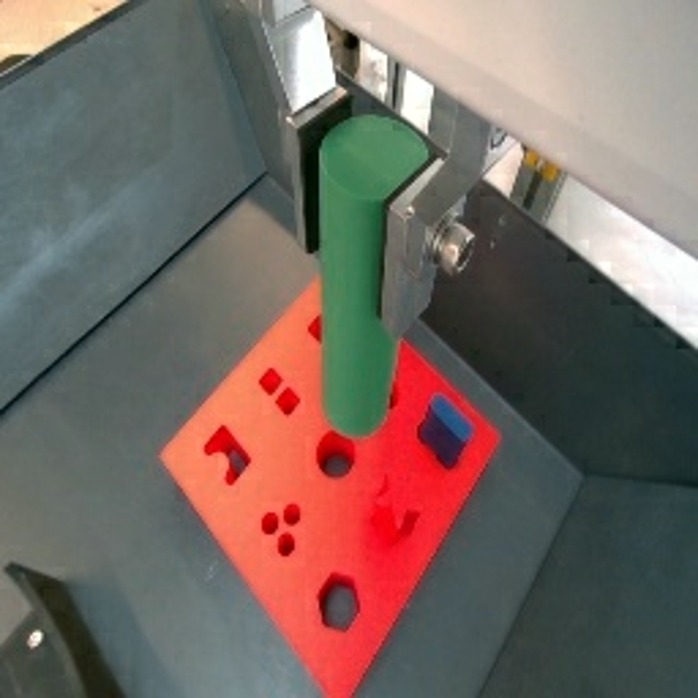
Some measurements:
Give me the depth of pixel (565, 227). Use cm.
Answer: 52 cm
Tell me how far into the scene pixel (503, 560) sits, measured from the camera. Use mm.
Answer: 410 mm
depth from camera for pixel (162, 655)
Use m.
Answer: 0.38 m
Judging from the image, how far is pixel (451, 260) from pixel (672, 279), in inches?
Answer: 20 in
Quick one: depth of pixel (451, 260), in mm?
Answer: 116 mm
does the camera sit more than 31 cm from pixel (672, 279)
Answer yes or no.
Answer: yes
